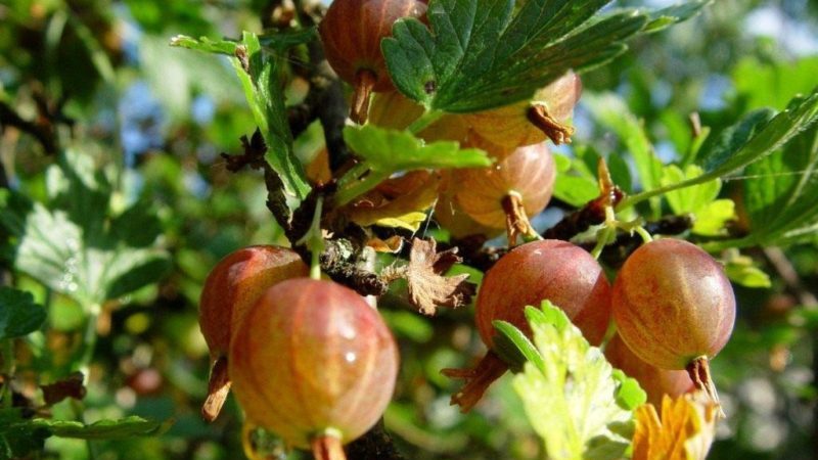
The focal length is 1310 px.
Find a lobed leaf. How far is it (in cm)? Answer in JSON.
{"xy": [398, 157], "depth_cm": 14.9}
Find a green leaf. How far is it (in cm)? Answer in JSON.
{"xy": [271, 113], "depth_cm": 16.5}
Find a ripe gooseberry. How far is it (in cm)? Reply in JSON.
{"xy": [235, 305], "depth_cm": 15.7}
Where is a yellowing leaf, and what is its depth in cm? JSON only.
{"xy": [399, 205], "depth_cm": 16.5}
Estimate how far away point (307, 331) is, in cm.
13.8
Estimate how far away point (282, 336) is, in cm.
13.8
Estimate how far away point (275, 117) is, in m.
0.166
